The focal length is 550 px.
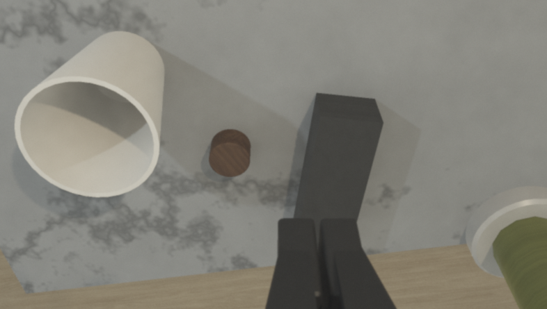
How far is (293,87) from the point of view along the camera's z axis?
0.40 m

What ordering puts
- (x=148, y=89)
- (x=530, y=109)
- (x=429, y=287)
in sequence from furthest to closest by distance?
(x=429, y=287) > (x=530, y=109) > (x=148, y=89)

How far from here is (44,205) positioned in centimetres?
45.7

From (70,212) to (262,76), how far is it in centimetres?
20.7

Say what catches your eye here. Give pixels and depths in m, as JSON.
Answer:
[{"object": "block", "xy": [337, 157], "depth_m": 0.391}, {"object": "cup", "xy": [96, 119], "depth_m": 0.376}, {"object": "cylinder", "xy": [230, 153], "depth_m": 0.405}]

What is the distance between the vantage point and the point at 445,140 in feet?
1.40

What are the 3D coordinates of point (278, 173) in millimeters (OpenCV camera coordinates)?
(4, 15, 442)

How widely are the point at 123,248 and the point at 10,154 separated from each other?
0.12 meters

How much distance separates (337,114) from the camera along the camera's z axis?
37.8cm

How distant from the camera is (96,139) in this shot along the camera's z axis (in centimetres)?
36.3

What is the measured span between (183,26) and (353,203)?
0.590ft

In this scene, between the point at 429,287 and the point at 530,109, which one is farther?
the point at 429,287

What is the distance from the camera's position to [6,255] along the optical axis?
488mm

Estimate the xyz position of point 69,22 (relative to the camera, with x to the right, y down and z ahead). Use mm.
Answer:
(-139, -90, 371)

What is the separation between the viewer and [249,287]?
1.83 meters

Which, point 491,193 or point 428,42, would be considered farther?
point 491,193

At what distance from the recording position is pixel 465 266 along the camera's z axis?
1793 mm

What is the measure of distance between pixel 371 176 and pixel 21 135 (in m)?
0.26
